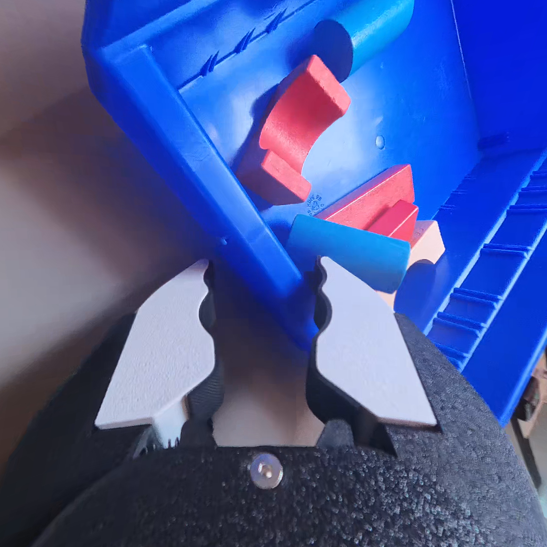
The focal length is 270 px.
**Question:** Distance of the spot at pixel (512, 479) from the lens?
**Answer:** roughly 2.1 in

**Question:** Pick the farther one: the spot at pixel (337, 52) or the spot at pixel (139, 315).
**Answer:** the spot at pixel (337, 52)

**Question:** Distance between the spot at pixel (512, 479) and the spot at pixel (86, 324) please
**Answer:** roughly 5.8 in

